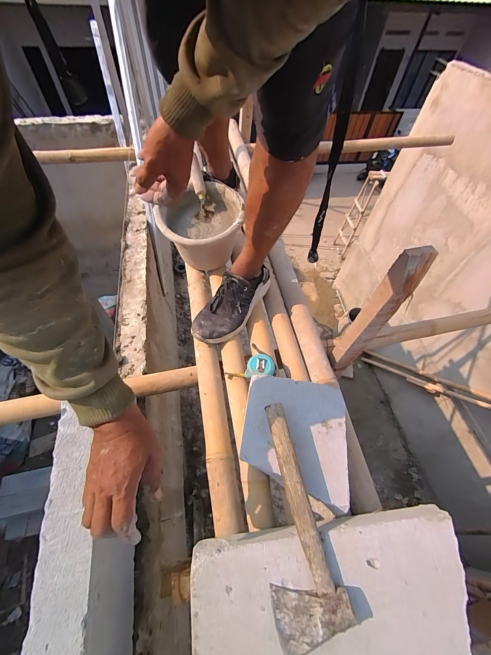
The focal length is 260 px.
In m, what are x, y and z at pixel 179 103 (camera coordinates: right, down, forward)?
(-0.082, -0.275, 0.332)

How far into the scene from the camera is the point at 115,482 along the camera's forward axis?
1.001ft

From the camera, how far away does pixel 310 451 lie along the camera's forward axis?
1.611 ft

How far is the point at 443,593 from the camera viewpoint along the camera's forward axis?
15.01 inches

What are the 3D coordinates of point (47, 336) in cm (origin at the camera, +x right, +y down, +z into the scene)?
(-21.4, 1.0, 28.1)

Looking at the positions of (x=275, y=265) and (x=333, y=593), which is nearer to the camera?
(x=333, y=593)

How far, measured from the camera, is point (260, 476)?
0.529 meters

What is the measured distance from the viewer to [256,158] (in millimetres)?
477

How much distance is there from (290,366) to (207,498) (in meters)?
0.797

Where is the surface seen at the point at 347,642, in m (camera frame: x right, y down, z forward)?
(0.142, 0.441, 0.352)

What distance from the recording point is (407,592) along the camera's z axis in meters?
0.380

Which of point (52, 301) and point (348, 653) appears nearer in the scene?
point (52, 301)

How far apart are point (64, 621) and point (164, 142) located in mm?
640

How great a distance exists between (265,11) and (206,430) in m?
0.633

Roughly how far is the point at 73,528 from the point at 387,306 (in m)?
0.648

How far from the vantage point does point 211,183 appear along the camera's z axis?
0.799 m

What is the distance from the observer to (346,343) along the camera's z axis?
2.122 feet

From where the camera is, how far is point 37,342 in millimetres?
277

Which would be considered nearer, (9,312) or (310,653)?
(9,312)

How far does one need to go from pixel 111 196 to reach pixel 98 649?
2438 millimetres

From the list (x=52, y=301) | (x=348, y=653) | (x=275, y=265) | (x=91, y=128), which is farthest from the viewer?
(x=91, y=128)

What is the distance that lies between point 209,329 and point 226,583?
1.568 ft

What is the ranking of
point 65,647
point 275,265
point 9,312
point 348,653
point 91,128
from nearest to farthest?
point 9,312 → point 65,647 → point 348,653 → point 275,265 → point 91,128
